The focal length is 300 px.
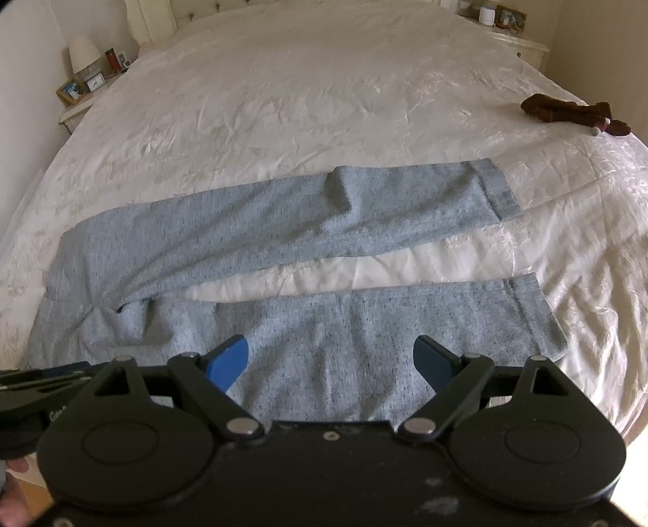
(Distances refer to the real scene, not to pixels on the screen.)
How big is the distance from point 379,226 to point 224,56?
92.0 centimetres

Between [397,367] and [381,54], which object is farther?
[381,54]

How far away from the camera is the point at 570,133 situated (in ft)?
1.50

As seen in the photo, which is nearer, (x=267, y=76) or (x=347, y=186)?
(x=347, y=186)

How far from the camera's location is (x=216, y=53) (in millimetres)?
850

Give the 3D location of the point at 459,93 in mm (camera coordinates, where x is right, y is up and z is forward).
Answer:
(299, 421, 574)

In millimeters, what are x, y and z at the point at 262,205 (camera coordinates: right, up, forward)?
(-102, 102, 438)

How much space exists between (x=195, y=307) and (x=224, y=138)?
1.207 feet

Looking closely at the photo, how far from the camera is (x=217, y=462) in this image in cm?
4.6

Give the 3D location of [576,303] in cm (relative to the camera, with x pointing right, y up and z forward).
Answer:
(35.0, -4.1, 32.8)

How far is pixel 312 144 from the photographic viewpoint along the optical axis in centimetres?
50.3

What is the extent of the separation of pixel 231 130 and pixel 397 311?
490mm

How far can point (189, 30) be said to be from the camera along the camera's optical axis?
115.0 cm

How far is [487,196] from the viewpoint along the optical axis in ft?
1.38

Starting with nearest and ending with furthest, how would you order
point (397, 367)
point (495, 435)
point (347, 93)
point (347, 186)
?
point (495, 435)
point (397, 367)
point (347, 186)
point (347, 93)

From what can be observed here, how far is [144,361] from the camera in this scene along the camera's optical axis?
0.33 metres

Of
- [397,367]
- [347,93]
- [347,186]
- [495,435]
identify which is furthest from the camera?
[347,93]

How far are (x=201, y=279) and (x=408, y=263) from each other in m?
0.27

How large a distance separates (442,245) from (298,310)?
20.5 cm

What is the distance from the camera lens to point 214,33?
39.76 inches

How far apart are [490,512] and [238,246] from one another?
412 millimetres

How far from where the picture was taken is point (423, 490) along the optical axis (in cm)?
4.1

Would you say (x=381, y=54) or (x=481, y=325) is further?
(x=381, y=54)
